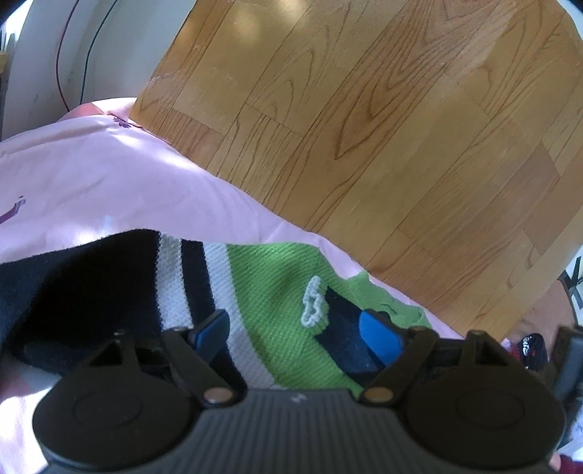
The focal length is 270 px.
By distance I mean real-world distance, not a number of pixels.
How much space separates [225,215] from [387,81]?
0.819 feet

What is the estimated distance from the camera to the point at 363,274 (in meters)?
0.327

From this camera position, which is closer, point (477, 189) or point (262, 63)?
point (262, 63)

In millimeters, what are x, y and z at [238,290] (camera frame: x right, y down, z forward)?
(-44, 30, 193)

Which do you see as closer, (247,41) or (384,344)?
(384,344)

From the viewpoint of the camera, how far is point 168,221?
0.730 feet

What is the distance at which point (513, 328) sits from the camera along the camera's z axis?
414 millimetres

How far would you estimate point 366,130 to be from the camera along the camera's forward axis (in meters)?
0.308

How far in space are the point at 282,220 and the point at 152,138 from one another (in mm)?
214

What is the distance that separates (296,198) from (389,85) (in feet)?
0.641

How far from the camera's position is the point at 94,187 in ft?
0.623

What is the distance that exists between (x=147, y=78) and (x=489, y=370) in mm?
456

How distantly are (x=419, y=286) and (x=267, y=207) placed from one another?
27.0 cm

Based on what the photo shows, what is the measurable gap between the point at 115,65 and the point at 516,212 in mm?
660

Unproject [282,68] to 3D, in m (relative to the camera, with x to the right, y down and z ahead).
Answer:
(-0.019, -0.221, 0.278)

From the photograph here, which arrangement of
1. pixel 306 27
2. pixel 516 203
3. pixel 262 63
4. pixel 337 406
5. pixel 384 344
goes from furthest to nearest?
pixel 516 203 → pixel 262 63 → pixel 306 27 → pixel 384 344 → pixel 337 406

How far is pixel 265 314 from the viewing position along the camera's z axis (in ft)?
0.633

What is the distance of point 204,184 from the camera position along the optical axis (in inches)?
11.85

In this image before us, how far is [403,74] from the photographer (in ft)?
0.854

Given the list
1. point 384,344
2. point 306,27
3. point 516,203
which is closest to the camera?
point 384,344

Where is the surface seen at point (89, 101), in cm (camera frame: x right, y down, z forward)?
(-34.1, -24.1, 29.4)

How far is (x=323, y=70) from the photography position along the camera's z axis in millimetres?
274

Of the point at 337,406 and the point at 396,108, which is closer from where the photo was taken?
the point at 337,406
